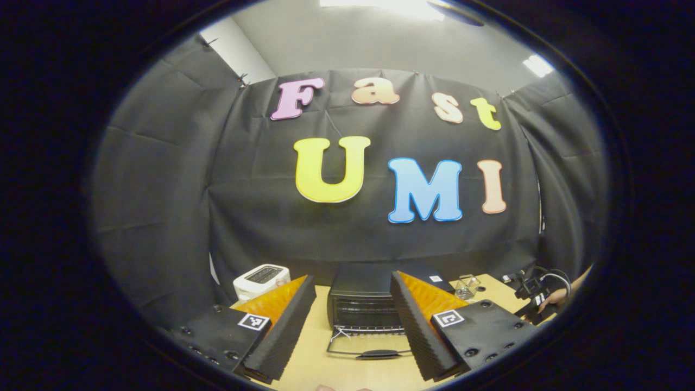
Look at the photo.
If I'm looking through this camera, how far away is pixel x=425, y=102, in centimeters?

Roughly 72.9 cm.

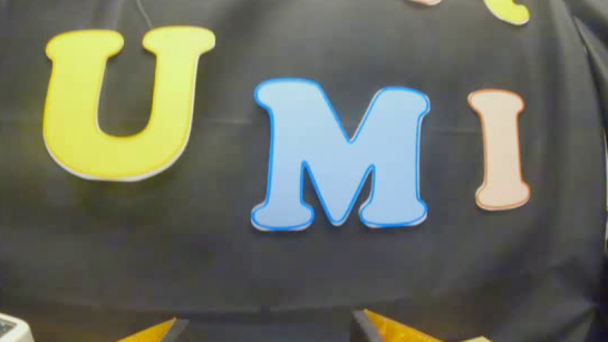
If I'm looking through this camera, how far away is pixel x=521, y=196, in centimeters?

Roughly 76.9 cm.

